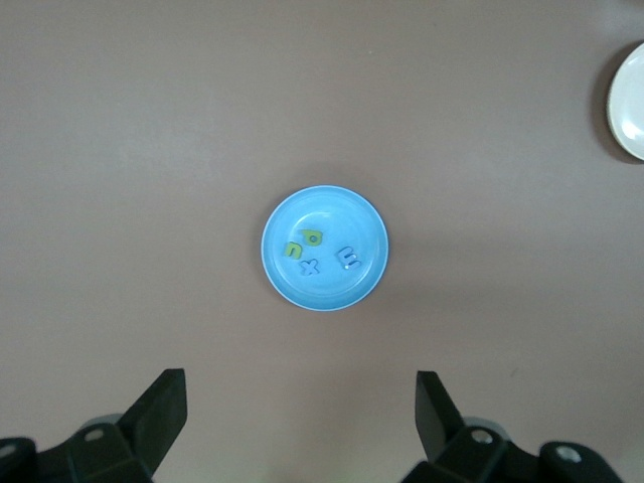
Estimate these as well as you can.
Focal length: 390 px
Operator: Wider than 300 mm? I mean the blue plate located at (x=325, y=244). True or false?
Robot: False
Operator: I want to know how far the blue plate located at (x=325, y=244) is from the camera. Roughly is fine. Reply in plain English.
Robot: Somewhere near 632 mm.
